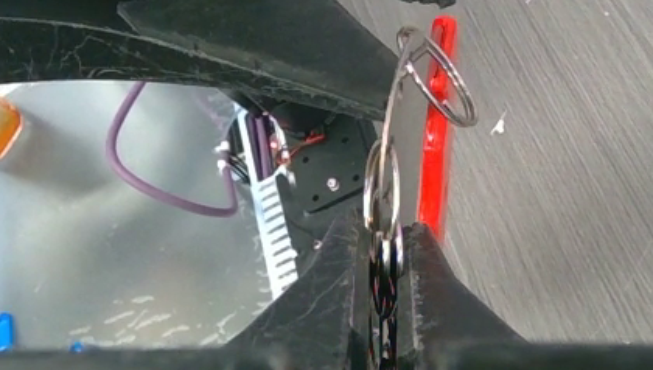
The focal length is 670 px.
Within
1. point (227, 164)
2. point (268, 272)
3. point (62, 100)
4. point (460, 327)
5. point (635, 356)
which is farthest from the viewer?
point (62, 100)

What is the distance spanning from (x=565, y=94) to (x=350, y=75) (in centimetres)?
40.1

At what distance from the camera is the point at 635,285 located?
0.437 metres

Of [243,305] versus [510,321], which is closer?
[510,321]

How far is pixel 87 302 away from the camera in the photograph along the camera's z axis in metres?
0.674

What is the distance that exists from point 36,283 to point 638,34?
61.7 centimetres

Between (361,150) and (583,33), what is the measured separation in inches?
8.20

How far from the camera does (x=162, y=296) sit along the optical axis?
63.3 cm

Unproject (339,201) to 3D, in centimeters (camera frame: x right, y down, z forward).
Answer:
(1.3, 1.3, 57.3)

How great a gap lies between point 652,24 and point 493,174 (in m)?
0.172

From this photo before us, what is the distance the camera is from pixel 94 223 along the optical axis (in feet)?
2.337

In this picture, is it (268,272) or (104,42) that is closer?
(104,42)

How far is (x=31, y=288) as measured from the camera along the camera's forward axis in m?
0.720

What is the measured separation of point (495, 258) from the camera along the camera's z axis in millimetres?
493

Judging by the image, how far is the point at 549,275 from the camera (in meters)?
0.468

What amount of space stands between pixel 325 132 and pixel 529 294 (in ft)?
0.759

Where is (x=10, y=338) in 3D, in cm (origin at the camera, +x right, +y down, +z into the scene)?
(-30.6, 14.9, 70.3)

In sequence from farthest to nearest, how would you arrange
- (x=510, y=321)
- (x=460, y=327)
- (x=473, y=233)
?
1. (x=473, y=233)
2. (x=510, y=321)
3. (x=460, y=327)

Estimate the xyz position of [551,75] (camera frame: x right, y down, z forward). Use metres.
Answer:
(0.182, -0.088, 0.523)

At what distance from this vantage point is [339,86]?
15.5cm

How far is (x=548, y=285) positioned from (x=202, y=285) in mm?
304

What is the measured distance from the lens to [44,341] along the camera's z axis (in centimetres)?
68.4

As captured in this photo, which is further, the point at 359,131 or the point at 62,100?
the point at 62,100
